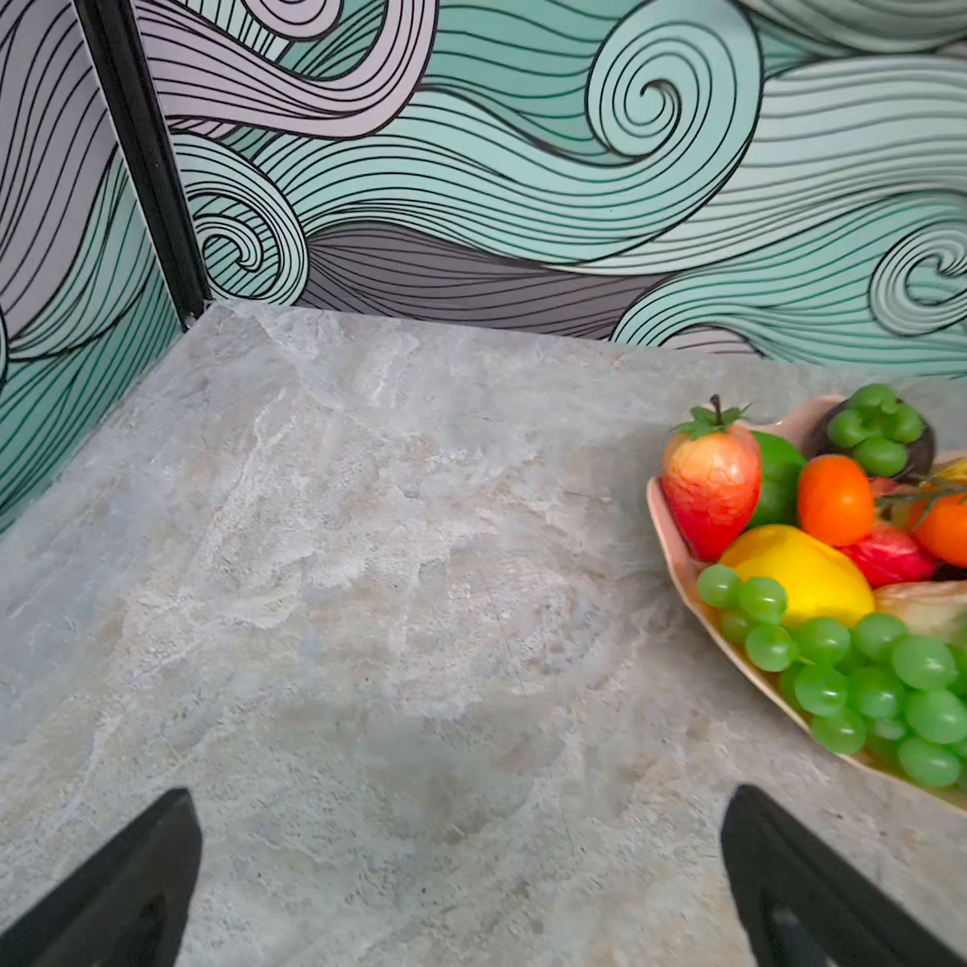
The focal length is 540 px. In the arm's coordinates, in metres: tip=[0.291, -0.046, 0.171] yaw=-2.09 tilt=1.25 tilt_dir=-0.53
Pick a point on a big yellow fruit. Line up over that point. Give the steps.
Big yellow fruit: pixel (775, 552)
Spot straight below the gripper: (442, 963)
Error right in the picture ~ 0.159 m
Error up in the picture ~ 0.136 m
Picture right, in the arm's axes = (cos(yaw), sin(yaw)) = (cos(-2.09), sin(-2.09)) = (-0.496, -0.868)
Picture up, in the arm's axes = (-sin(yaw), cos(yaw)) = (0.868, -0.496)
Move = error right * picture right + error up * picture up = 0.159 * (-0.496, -0.868) + 0.136 * (0.868, -0.496) = (0.039, -0.205) m
Goal = tip + move = (0.291, -0.046) + (0.039, -0.205) = (0.330, -0.251) m
Distance to move = sqrt(0.039**2 + (-0.205)**2) = 0.209 m
Lined up before the move (within 0.02 m)? 0.209 >= 0.02, so no
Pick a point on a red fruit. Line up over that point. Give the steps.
Red fruit: pixel (711, 478)
Spot straight below the gripper: (442, 963)
Error right in the picture ~ 0.133 m
Error up in the picture ~ 0.170 m
Picture right, in the arm's axes = (cos(yaw), sin(yaw)) = (cos(-2.09), sin(-2.09)) = (-0.496, -0.868)
Picture up, in the arm's axes = (-sin(yaw), cos(yaw)) = (0.868, -0.496)
Move = error right * picture right + error up * picture up = 0.133 * (-0.496, -0.868) + 0.170 * (0.868, -0.496) = (0.082, -0.200) m
Goal = tip + move = (0.291, -0.046) + (0.082, -0.200) = (0.373, -0.246) m
Distance to move = sqrt(0.082**2 + (-0.200)**2) = 0.216 m
Lined up before the move (within 0.02 m)? 0.216 >= 0.02, so no
